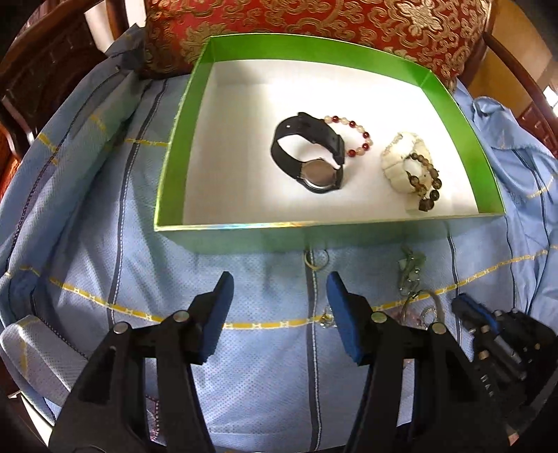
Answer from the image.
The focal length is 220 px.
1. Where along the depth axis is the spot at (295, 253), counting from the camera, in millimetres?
The spot at (295, 253) sits about 164 mm away.
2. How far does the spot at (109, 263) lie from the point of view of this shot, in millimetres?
About 140 mm from the camera.
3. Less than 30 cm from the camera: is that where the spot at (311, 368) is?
Yes.
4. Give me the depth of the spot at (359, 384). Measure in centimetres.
Somewhere near 12.8 cm.
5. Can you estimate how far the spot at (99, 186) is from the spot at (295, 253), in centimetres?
About 20.4 cm, straight-line.
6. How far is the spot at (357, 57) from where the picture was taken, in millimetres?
Somewhere near 180 mm.
